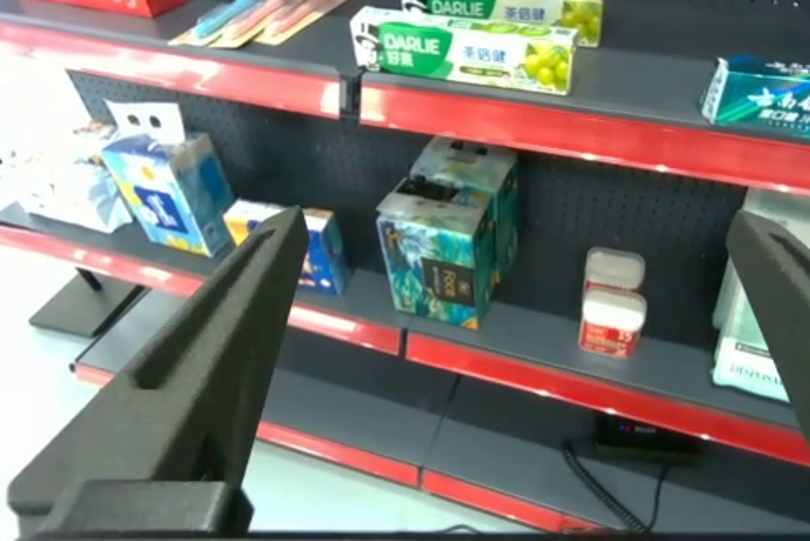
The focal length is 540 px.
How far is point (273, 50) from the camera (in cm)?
56.3
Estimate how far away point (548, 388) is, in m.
0.741
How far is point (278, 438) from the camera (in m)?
0.999
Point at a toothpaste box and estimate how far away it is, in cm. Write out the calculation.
Location: (541, 5)
Edges: (402, 3), (603, 17)
Size in pixels = sqrt((603 - 402)**2 + (17 - 3)**2) = 201 px
Actual size ~ 21.5 cm
Depth = focal length * actual size / size in pixels = 540 * 21.5 / 201 = 57.8 cm
